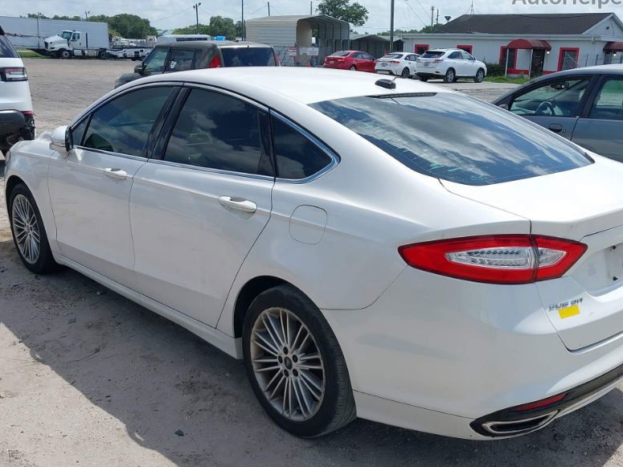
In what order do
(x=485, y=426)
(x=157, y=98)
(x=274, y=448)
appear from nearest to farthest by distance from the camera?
(x=485, y=426), (x=274, y=448), (x=157, y=98)

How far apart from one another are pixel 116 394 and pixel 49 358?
666 millimetres

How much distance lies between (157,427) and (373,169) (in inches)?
67.6

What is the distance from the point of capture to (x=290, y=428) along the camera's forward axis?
131 inches

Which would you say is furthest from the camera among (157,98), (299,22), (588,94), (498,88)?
(299,22)

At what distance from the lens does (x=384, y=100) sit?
3.65 meters

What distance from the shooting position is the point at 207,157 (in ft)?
12.3

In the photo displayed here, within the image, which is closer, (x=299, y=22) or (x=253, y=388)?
(x=253, y=388)

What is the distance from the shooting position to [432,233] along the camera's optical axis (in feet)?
8.53

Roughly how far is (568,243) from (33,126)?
27.8ft

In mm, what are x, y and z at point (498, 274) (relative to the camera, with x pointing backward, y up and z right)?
(-2535, -152, 697)

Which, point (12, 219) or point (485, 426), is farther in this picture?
point (12, 219)

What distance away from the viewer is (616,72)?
7.33 metres

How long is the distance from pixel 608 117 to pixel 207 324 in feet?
17.9

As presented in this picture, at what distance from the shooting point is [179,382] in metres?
3.93

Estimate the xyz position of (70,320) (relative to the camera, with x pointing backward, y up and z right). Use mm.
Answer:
(-4745, -594, -1645)

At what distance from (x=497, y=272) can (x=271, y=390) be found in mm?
1428

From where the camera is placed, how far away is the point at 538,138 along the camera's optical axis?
371 cm

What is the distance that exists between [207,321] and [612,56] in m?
53.3

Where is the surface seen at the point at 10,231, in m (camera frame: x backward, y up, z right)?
(-6.79, 0.01, -2.92)

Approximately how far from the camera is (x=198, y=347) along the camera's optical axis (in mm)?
4362

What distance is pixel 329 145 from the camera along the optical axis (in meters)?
3.15

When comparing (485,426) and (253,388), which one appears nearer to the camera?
(485,426)
